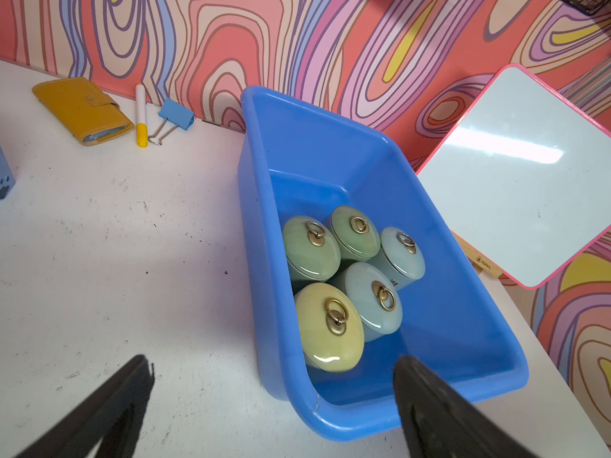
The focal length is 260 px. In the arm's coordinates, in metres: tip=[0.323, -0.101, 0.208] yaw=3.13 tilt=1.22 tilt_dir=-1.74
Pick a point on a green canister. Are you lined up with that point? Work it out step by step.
Green canister: at (312, 250)
Spot straight below the gripper: (182, 425)
Offset right in the image ≈ 0.091 m
Offset up in the image ≈ 0.141 m
Image right, in the arm's axes = (cos(yaw), sin(yaw)) = (cos(3.13), sin(3.13)) = (-1.000, 0.012)
Image up, in the arm's axes = (-sin(yaw), cos(yaw)) = (-0.012, -1.000)
Move = offset right × image right + offset up × image up = 0.091 × (-1.000, 0.012) + 0.141 × (-0.012, -1.000) = (-0.093, -0.140) m
Goal = tip + move = (0.323, -0.101) + (-0.093, -0.140) = (0.230, -0.241) m
Distance to move = √((-0.093)² + (-0.140)²) = 0.168 m
Lined up (within 0.02 m)? 0.168 ≥ 0.02, so no
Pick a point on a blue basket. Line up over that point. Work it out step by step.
Blue basket: at (317, 163)
Spot straight below the gripper: (182, 425)
Offset right in the image ≈ 0.155 m
Offset up in the image ≈ 0.377 m
Image right, in the arm's axes = (cos(yaw), sin(yaw)) = (cos(3.13), sin(3.13)) = (-1.000, 0.012)
Image up, in the arm's axes = (-sin(yaw), cos(yaw)) = (-0.012, -1.000)
Move = offset right × image right + offset up × image up = 0.155 × (-1.000, 0.012) + 0.377 × (-0.012, -1.000) = (-0.160, -0.375) m
Goal = tip + move = (0.323, -0.101) + (-0.160, -0.375) = (0.163, -0.476) m
Distance to move = √((-0.160)² + (-0.375)²) = 0.408 m
Lined up already (within 0.02 m)? 0.408 ≥ 0.02, so no
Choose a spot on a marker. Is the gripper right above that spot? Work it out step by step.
Marker: at (141, 131)
Spot straight below the gripper: (182, 425)
Offset right in the image ≈ -0.139 m
Offset up in the image ≈ 0.327 m
Image right, in the arm's axes = (cos(yaw), sin(yaw)) = (cos(3.13), sin(3.13)) = (-1.000, 0.012)
Image up, in the arm's axes = (-sin(yaw), cos(yaw)) = (-0.012, -1.000)
Move = offset right × image right + offset up × image up = -0.139 × (-1.000, 0.012) + 0.327 × (-0.012, -1.000) = (0.135, -0.329) m
Goal = tip + move = (0.323, -0.101) + (0.135, -0.329) = (0.458, -0.430) m
Distance to move = √(0.135² + (-0.329)²) = 0.356 m
Lined up (within 0.02 m)? 0.356 ≥ 0.02, so no
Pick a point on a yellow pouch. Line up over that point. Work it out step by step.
Yellow pouch: at (73, 97)
Spot straight below the gripper: (182, 425)
Offset right in the image ≈ -0.230 m
Offset up in the image ≈ 0.332 m
Image right, in the arm's axes = (cos(yaw), sin(yaw)) = (cos(3.13), sin(3.13)) = (-1.000, 0.012)
Image up, in the arm's axes = (-sin(yaw), cos(yaw)) = (-0.012, -1.000)
Move = offset right × image right + offset up × image up = -0.230 × (-1.000, 0.012) + 0.332 × (-0.012, -1.000) = (0.226, -0.335) m
Goal = tip + move = (0.323, -0.101) + (0.226, -0.335) = (0.549, -0.436) m
Distance to move = √(0.226² + (-0.335)²) = 0.404 m
Lined up already (within 0.02 m)? 0.404 ≥ 0.02, so no
